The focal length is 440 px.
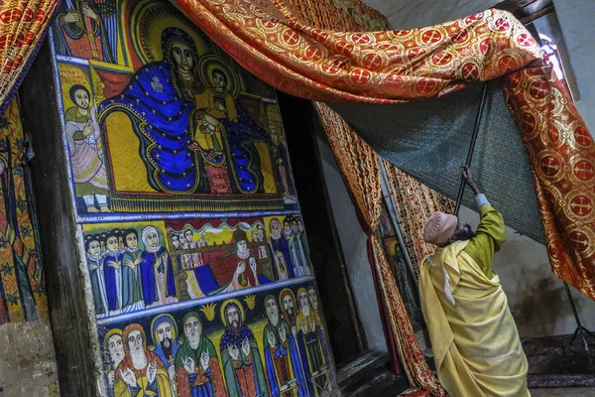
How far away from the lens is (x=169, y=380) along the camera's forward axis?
2.40 metres

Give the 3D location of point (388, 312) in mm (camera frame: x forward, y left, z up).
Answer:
(3639, -752, -941)

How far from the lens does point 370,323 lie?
484 centimetres

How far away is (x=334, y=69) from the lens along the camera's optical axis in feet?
7.70

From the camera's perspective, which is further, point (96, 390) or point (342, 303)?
point (342, 303)

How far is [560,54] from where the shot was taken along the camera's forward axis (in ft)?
15.9

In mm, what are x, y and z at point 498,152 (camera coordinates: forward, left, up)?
(2455, -1123, 258)

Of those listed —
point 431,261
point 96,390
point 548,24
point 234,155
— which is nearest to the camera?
point 96,390

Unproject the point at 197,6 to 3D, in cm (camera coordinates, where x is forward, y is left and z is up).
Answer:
(254, 58, 111)

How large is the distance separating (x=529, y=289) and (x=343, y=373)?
8.26 feet

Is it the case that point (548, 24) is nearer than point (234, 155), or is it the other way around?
point (234, 155)

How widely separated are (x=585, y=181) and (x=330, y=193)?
329 centimetres

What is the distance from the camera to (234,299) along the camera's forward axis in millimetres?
2861

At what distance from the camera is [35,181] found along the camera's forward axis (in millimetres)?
2504

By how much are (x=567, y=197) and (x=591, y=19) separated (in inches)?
135

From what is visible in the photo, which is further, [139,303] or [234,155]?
[234,155]

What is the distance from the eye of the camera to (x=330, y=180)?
5254 millimetres

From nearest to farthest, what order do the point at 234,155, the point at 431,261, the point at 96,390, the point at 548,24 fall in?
the point at 96,390 → the point at 431,261 → the point at 234,155 → the point at 548,24

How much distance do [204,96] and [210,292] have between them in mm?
1395

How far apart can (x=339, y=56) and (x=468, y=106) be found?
31.2 inches

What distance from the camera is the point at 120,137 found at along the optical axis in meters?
2.60

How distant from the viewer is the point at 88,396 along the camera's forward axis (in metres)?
2.16

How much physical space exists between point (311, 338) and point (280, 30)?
7.04ft
